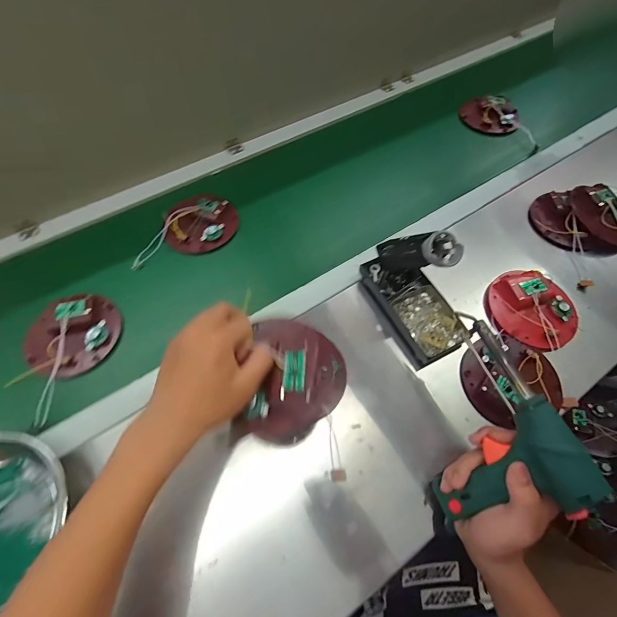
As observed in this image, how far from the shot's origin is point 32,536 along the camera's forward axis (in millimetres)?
344

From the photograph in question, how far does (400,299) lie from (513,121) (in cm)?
52.9

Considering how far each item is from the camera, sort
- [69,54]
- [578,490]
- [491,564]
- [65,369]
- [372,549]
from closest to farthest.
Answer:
1. [578,490]
2. [491,564]
3. [65,369]
4. [69,54]
5. [372,549]

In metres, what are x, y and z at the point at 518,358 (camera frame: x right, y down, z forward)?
(0.283, 0.068, 0.442)

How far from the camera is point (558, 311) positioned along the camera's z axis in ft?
1.523

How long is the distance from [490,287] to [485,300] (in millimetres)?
24

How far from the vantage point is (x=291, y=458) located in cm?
80.6

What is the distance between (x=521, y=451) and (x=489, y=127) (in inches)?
26.08

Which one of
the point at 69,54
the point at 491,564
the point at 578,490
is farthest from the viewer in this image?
the point at 69,54

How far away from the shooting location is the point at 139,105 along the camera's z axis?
0.551 meters

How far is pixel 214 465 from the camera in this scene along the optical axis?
479 millimetres

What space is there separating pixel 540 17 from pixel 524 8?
98 millimetres

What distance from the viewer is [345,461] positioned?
1.260 ft

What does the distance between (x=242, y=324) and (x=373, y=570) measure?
2.330ft

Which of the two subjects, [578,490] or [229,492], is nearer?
[578,490]

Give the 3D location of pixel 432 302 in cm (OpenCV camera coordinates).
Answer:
(17.6, -0.9, 46.7)

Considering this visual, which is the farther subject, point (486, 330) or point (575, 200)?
point (575, 200)

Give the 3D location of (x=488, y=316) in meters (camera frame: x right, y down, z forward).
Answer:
(0.260, 0.012, 0.476)

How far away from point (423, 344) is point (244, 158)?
1.610 ft

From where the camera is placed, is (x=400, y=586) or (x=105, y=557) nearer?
(x=105, y=557)

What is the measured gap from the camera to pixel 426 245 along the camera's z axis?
361mm

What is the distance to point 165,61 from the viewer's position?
1.729 feet

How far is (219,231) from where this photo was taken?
20.91 inches
